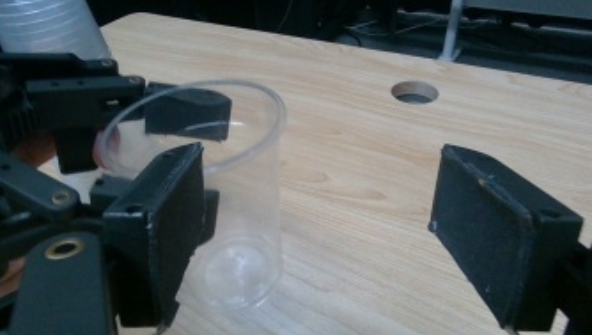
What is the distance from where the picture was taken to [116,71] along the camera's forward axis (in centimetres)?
18.5

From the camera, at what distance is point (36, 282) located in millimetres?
60

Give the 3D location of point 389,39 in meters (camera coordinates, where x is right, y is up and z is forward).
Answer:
(0.459, 0.631, 1.898)

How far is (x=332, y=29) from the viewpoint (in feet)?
6.162

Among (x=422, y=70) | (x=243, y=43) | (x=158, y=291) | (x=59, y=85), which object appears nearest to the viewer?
(x=158, y=291)

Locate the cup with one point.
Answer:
(249, 208)

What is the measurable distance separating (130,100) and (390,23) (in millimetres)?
1769

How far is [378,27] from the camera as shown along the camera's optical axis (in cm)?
200.9

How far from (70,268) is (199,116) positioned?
0.124 m

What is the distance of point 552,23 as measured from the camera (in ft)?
5.905

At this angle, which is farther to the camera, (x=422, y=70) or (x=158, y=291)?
(x=422, y=70)

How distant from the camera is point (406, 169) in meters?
0.333

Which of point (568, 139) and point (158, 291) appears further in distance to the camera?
point (568, 139)

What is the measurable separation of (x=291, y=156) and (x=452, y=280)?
16.8 centimetres

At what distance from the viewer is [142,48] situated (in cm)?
57.1

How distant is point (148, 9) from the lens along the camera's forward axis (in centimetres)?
145.9

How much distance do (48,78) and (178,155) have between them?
0.118 metres

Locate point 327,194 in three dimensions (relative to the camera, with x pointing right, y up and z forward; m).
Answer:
(0.025, -0.021, 0.317)
